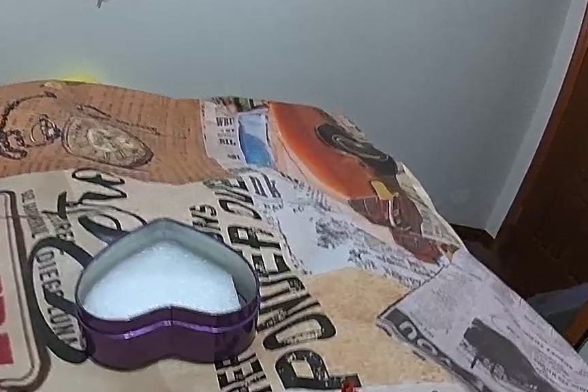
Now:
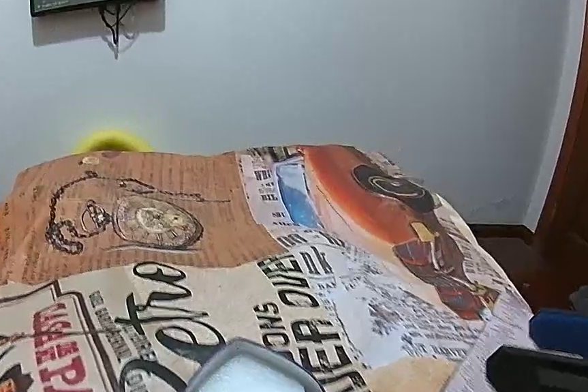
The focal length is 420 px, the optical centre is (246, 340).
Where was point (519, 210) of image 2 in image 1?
[482, 213]
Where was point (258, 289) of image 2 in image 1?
[198, 195]
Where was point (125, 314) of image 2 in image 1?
[53, 208]
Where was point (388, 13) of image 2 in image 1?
[378, 0]
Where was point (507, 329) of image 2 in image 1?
[465, 277]
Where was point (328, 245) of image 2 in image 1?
[280, 177]
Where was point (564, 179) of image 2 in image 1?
[532, 189]
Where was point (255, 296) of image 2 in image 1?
[194, 200]
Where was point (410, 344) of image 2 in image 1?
[358, 258]
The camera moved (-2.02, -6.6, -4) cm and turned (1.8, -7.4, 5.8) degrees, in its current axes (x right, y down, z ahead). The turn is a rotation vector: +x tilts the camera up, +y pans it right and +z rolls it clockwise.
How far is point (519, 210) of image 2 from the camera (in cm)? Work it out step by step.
Match in image 1: (482, 213)
Lens distortion: too large to triangulate
Depth ≈ 186.3 cm
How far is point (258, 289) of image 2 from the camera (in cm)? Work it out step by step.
Match in image 1: (198, 195)
Lens distortion: too large to triangulate
Depth ≈ 40.6 cm
